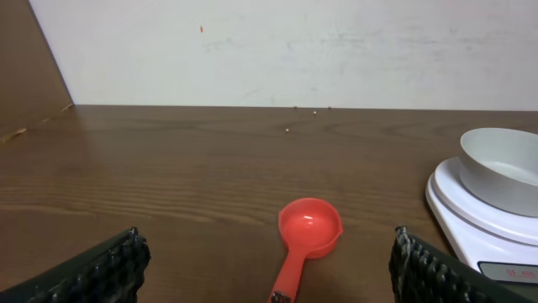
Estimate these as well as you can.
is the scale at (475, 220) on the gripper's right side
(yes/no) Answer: yes
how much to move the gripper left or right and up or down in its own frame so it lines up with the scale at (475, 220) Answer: 207 millimeters to the right, 111 millimeters down
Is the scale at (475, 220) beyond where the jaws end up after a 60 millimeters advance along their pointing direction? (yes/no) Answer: yes
